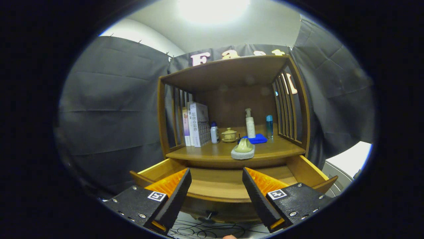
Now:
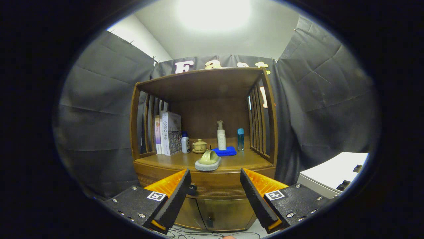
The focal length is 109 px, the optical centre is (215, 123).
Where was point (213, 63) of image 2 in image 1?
[229, 53]
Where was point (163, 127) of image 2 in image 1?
[191, 118]
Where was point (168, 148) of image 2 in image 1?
[198, 139]
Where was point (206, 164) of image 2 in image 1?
[243, 152]
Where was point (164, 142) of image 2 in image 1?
[194, 133]
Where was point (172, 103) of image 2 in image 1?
[197, 94]
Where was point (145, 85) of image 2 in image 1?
[168, 79]
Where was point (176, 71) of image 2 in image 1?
[193, 64]
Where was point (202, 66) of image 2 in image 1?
[219, 57]
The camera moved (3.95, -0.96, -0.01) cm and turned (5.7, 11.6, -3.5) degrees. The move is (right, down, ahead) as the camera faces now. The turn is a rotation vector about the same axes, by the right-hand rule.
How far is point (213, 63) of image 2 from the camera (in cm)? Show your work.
Same point in image 1: (229, 53)
Lens distortion: too large to triangulate
Estimated depth ≈ 141.6 cm
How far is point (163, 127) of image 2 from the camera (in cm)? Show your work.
Same point in image 1: (191, 118)
Lens distortion: too large to triangulate
Estimated depth ≈ 50.9 cm
